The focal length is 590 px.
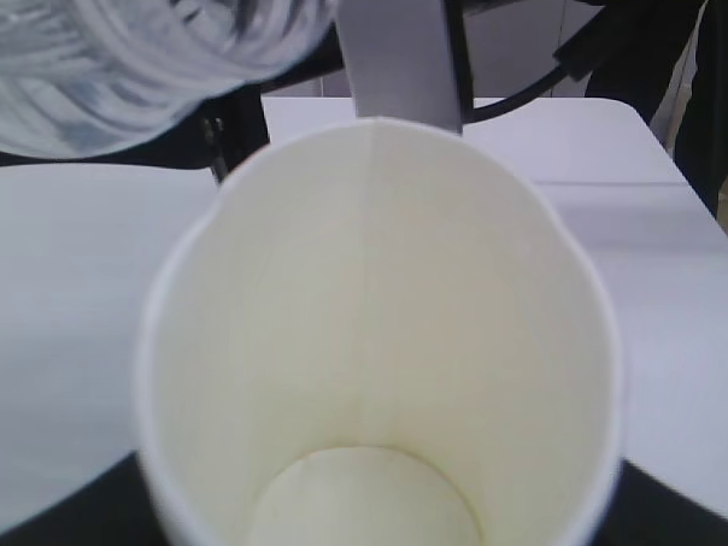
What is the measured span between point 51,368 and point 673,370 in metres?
0.266

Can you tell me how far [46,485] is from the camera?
0.708 feet

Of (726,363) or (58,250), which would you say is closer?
(726,363)

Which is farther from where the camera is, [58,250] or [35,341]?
[58,250]

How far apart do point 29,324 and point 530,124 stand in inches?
14.56

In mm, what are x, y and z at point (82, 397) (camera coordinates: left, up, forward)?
(117, -51, 249)

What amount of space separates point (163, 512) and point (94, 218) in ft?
1.104

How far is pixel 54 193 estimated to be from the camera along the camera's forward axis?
400 millimetres

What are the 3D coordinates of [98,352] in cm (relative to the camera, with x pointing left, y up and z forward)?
(12.0, -3.6, 27.1)

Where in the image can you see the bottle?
[130,54]

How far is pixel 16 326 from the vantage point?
288 millimetres

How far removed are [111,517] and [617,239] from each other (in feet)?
1.027

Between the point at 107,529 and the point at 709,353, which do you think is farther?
the point at 709,353

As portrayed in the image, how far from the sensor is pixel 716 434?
22.3 centimetres

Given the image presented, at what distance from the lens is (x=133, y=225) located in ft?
1.182

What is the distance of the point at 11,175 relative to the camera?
16.72 inches

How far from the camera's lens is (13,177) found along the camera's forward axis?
1.381 ft

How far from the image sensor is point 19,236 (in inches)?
13.97
